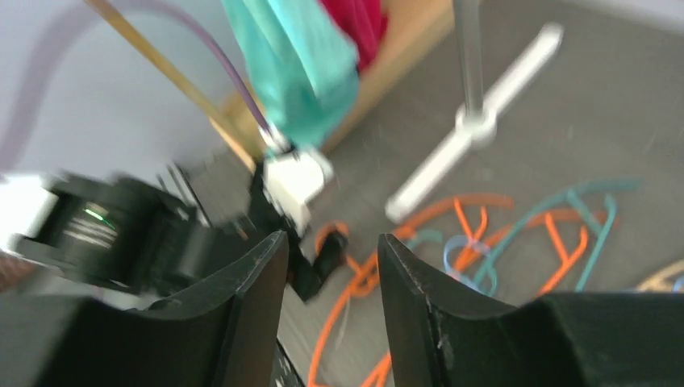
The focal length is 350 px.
Prompt: What's the along-axis gap between the gripper tips and the red garment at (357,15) (mm)?
Response: 437 millimeters.

Prompt: How far sideways must you move the gripper to be aligned with the red garment (mm)?
Response: Right 33 millimeters.

